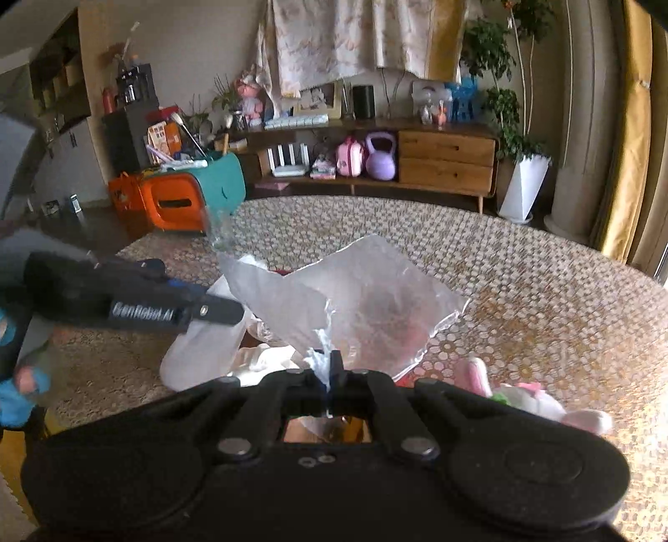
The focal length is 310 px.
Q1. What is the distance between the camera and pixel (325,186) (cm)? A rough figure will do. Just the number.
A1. 187

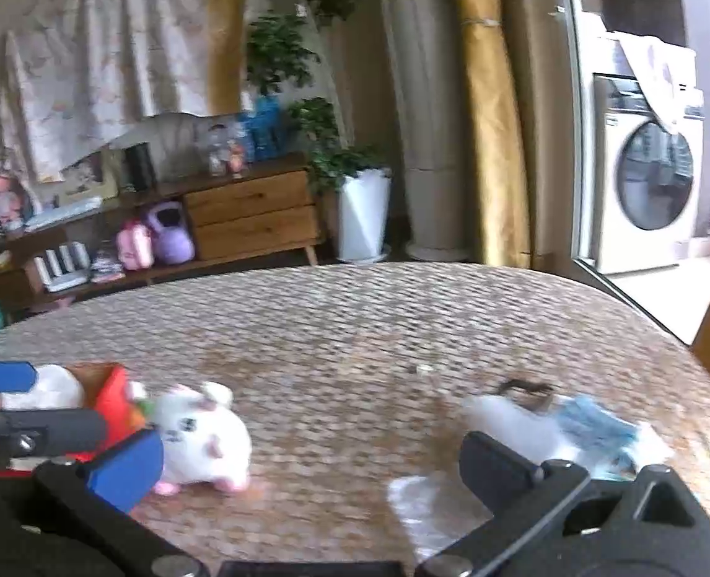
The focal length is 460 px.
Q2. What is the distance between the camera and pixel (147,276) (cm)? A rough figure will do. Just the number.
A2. 183

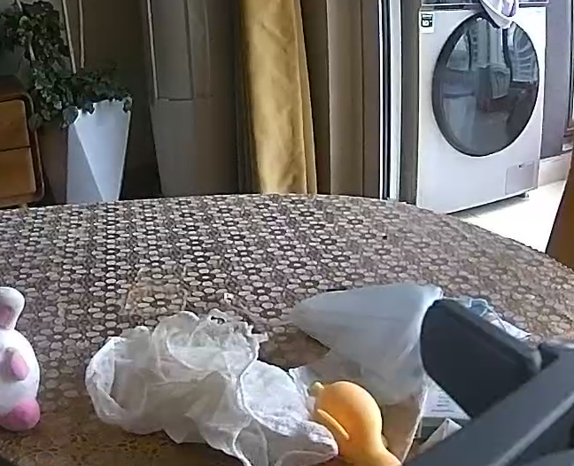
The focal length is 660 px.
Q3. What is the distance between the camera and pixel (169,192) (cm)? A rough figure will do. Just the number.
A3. 213

